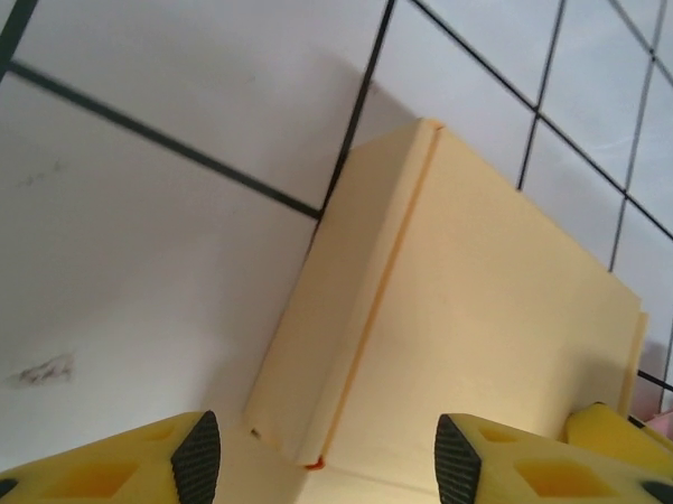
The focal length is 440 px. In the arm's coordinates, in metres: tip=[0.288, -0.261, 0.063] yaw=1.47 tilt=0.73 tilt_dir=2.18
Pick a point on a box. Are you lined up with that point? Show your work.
Box: at (491, 313)
Going straight down, the gripper lands at: (227, 377)
Offset right in the picture: about 0.073 m
Offset up in the picture: about 0.020 m
Picture right, in the arm's axes = (cos(yaw), sin(yaw)) = (cos(1.47), sin(1.47)) = (0.101, 0.995)
Picture up, in the arm's axes = (-sin(yaw), cos(yaw)) = (-0.995, 0.101)
Move = offset right * picture right + offset up * picture up = 0.073 * (0.101, 0.995) + 0.020 * (-0.995, 0.101) = (-0.013, 0.075) m
New position = tip + move = (0.288, -0.261) + (-0.013, 0.075) = (0.275, -0.186) m
Length of the move = sqrt((-0.013)^2 + 0.075^2) = 0.076 m
Lined up (within 0.02 m)? 0.076 >= 0.02, so no
